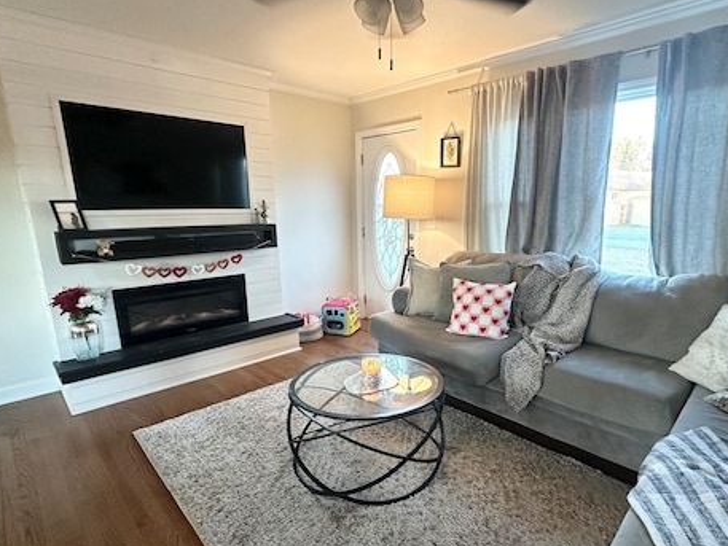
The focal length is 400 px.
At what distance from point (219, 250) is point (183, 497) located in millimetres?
1998

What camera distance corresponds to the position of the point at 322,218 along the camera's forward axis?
4.54 m

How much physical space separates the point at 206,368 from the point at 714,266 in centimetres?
361

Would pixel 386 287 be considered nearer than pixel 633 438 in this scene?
No

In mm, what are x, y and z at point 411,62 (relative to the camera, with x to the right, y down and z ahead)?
(415, -1701, 3374)

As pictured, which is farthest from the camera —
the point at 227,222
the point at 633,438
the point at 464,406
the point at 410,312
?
the point at 227,222

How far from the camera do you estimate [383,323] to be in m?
2.91

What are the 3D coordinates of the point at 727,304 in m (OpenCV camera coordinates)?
(1.86, 0.17, 1.88)

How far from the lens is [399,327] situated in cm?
280

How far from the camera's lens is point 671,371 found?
1.85 meters

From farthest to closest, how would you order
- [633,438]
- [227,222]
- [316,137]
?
[316,137] > [227,222] > [633,438]

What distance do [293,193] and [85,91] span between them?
180 centimetres

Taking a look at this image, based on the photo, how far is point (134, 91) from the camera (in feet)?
10.2

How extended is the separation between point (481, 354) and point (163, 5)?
271 cm

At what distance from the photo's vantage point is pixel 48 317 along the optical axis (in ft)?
9.93

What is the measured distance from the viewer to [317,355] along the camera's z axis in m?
3.67

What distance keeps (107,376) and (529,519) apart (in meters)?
2.78

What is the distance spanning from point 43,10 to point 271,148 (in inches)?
64.8

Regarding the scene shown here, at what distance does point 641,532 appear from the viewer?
959 millimetres

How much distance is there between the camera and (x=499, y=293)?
8.51ft

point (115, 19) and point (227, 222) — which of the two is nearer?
point (115, 19)

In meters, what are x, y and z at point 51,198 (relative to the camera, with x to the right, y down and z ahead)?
(-2.03, -0.47, 2.86)
